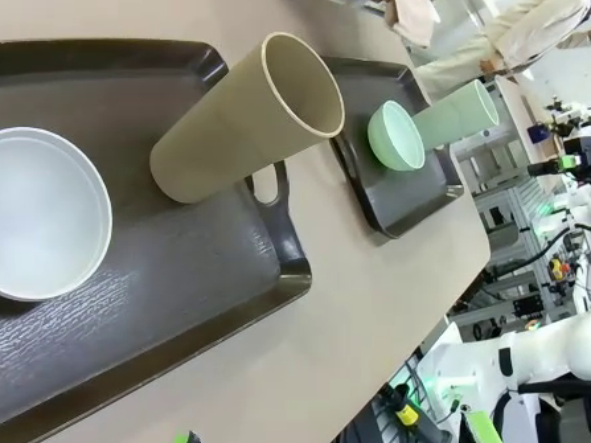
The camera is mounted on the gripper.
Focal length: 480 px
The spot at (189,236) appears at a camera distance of 46 centimetres.
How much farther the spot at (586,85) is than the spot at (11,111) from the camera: 338 centimetres.
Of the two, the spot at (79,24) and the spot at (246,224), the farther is the spot at (246,224).
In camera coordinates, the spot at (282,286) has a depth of 54 centimetres.
